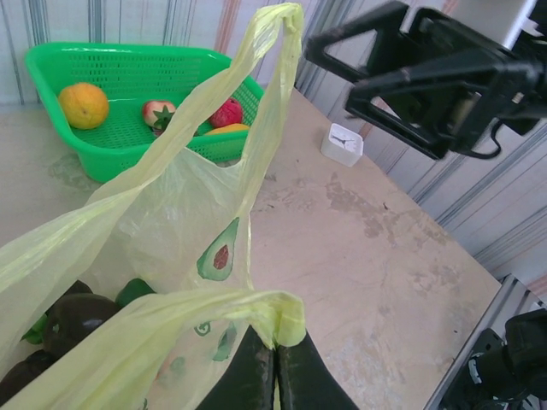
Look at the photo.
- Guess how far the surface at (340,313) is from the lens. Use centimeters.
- ~49.9 centimeters
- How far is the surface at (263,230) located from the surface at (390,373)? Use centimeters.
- ~27.9 centimeters
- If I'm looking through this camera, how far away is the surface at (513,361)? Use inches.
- ~17.5 inches
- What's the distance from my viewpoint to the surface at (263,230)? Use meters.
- ~0.552 meters
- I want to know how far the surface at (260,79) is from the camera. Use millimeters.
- ~900 millimeters
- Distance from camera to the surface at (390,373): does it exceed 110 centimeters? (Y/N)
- N
